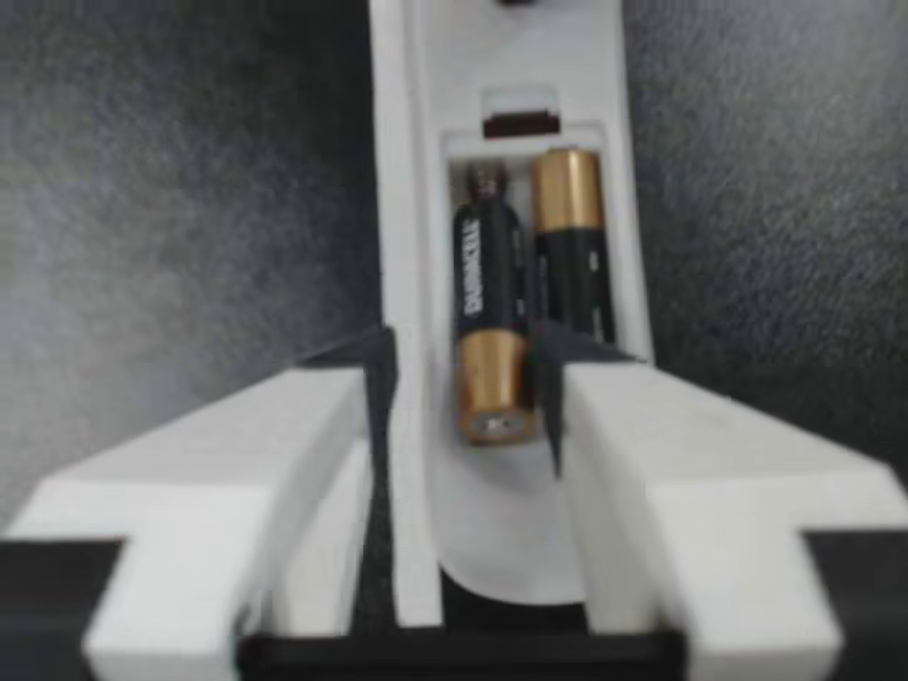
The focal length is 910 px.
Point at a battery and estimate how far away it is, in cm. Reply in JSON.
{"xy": [572, 256], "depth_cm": 17.2}
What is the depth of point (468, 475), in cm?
16.5
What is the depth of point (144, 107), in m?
0.208
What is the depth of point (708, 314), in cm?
19.3
